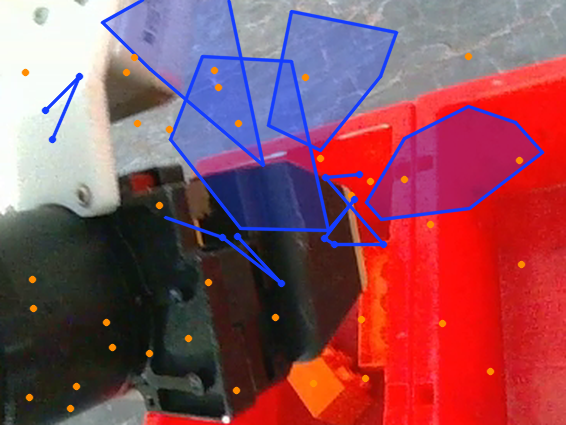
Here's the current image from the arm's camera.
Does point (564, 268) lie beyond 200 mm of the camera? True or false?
True
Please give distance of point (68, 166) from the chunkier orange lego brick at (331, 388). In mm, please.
157 mm
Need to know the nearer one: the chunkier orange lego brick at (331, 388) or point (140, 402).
The chunkier orange lego brick at (331, 388)
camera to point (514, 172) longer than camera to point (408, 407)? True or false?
True
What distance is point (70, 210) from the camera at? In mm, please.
165 mm
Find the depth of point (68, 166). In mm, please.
164 mm
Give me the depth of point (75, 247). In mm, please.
154 mm
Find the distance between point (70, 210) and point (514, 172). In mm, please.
196 mm
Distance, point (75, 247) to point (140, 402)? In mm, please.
247 mm
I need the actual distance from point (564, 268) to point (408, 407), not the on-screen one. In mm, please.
113 mm
